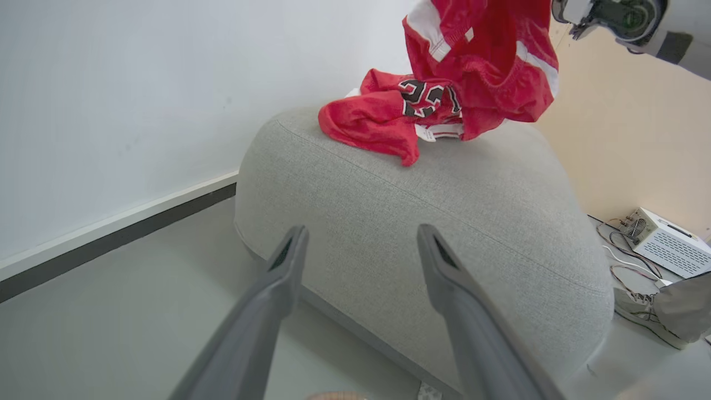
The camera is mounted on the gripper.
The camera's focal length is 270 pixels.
Measure the straight-line distance from the point at (588,48) to the point at (601,205). (Unit: inches) Just the number.
=> 29.4
between the point at (299,165) and the point at (446,137) which is further from camera
=> point at (446,137)
Compare the depth of the point at (601,205) and the point at (460,156); which is closer to the camera?
=> point at (460,156)
Say the depth of the point at (579,184). (Unit: inches) Just the number.
=> 52.0
Seen from the camera, which is farther off, the point at (213,191) or the point at (588,48)?
=> point at (588,48)
Say how far the point at (579,184) is from the point at (213,191). (Unit: inches) Just the number.
=> 63.6
